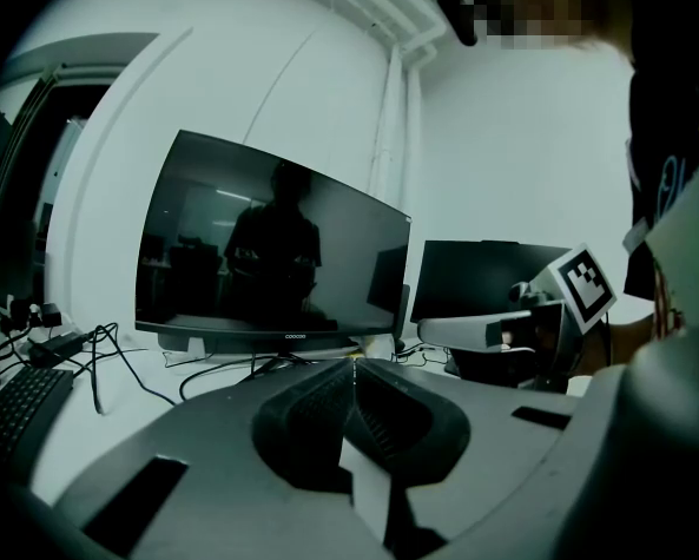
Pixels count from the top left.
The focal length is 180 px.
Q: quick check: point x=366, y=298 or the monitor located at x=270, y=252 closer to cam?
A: monitor located at x=270, y=252
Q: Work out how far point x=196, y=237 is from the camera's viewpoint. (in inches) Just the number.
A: 9.4
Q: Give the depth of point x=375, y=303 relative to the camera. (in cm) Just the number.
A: 47.0
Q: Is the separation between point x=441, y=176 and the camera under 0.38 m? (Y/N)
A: N.
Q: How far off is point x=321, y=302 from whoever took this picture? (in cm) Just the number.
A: 38.3
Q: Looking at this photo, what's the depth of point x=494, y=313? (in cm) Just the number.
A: 45.6
